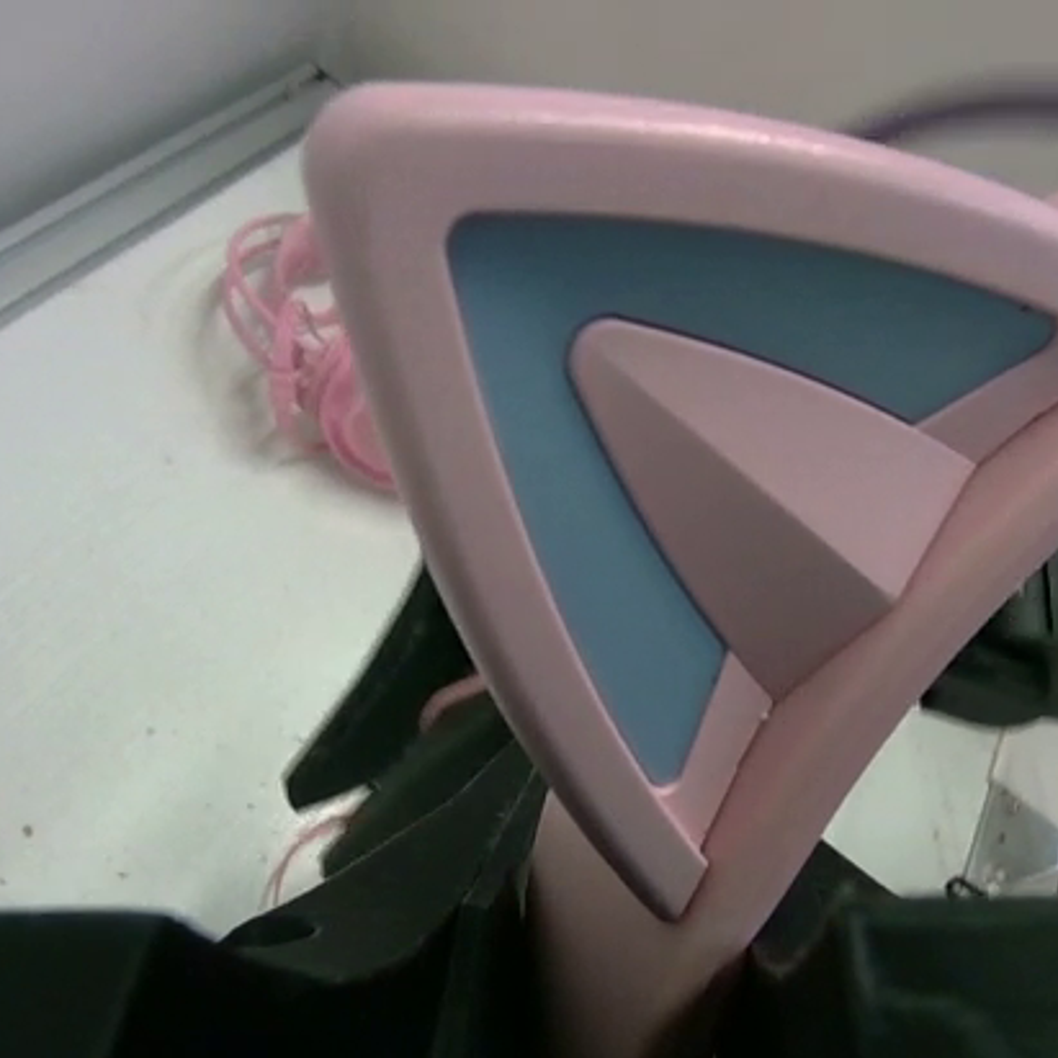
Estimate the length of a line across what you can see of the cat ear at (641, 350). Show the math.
Physical size ≈ 4.4 cm
Edges: (349, 95), (907, 583)
Size in the image = √((907 − 349)² + (583 − 95)²) = 741 px
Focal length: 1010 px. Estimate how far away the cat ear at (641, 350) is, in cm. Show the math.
Depth = focal length × physical size / size in the image = 1010 × 4.4 / 741 = 6.0 cm
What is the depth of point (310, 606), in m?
0.580
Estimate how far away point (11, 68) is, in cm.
55.2
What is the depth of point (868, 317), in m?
0.060
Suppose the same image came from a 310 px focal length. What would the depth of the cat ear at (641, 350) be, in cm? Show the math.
Depth = focal length × physical size / size in the image = 310 × 4.4 / 741 = 1.8 cm
